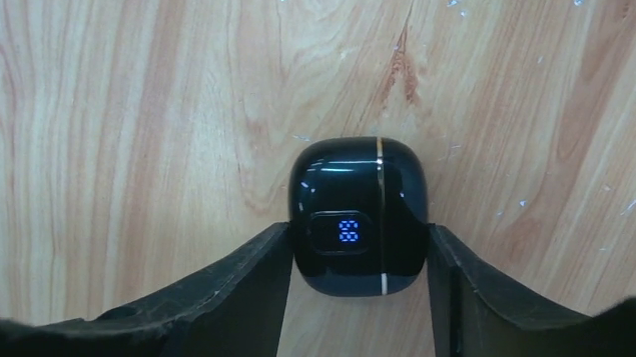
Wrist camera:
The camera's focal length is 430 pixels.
The black earbud sits 132 millimeters from the camera.
Side to side, the width of the black earbud is about 44 millimeters.
